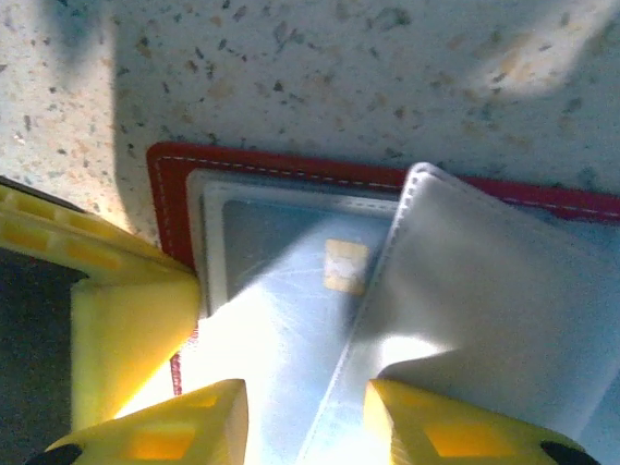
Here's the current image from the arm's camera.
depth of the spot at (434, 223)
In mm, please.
Roughly 78 mm
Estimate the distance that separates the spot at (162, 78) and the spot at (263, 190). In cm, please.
Roughly 3.4 cm
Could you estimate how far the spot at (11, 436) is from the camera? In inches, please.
Roughly 2.8 in
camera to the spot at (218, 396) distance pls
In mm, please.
Roughly 79 mm
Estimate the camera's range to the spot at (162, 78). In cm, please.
Roughly 9.4 cm
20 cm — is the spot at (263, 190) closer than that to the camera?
Yes
